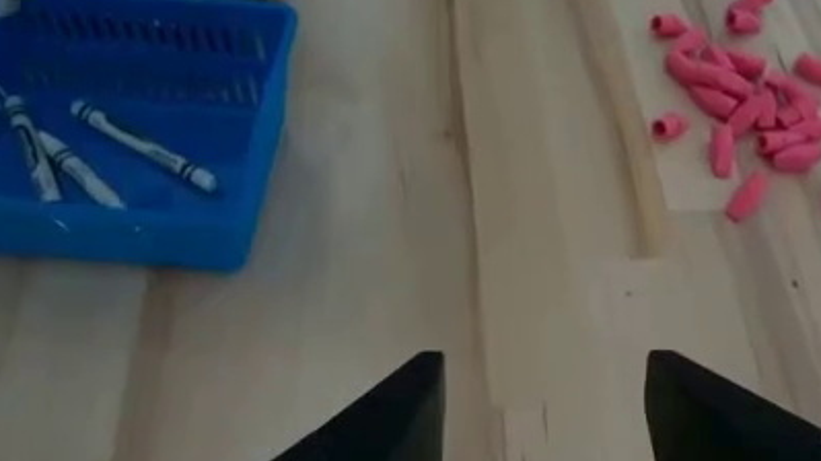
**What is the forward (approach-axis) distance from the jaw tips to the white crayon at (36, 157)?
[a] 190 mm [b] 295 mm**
[a] 190 mm

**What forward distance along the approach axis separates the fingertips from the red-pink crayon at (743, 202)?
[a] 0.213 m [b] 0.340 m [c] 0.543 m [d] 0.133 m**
[a] 0.213 m

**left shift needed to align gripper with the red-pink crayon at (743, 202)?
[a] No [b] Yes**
[a] No

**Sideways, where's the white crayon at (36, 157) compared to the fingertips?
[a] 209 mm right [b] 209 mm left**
[b] 209 mm left

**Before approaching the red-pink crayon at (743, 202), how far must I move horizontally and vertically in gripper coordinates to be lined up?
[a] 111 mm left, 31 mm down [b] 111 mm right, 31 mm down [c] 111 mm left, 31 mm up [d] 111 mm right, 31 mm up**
[b] 111 mm right, 31 mm down

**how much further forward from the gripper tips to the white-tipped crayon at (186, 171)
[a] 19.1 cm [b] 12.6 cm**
[a] 19.1 cm

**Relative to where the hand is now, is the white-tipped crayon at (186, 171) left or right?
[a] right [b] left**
[b] left

